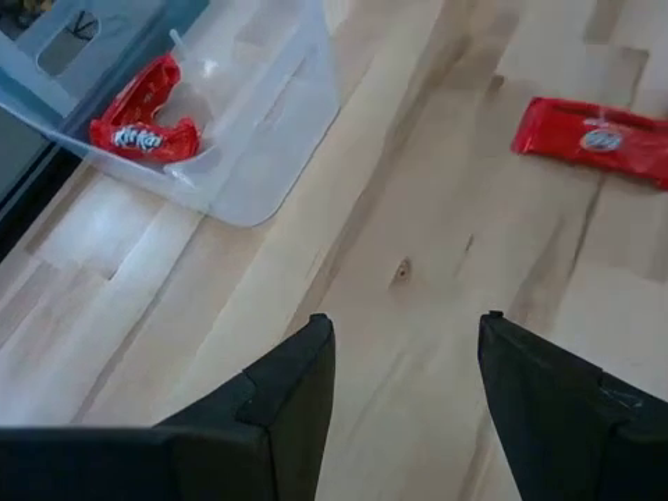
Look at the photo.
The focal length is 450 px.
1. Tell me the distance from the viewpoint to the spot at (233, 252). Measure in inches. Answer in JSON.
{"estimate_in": 11.5}
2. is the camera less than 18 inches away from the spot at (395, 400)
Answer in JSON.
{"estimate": true}
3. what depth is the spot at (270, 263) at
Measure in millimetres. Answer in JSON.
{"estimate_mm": 282}
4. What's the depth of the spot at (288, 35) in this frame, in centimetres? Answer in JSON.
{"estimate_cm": 37.0}
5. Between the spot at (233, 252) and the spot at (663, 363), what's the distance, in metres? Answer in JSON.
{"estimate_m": 0.243}
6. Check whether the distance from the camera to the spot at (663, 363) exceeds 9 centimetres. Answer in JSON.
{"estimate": true}
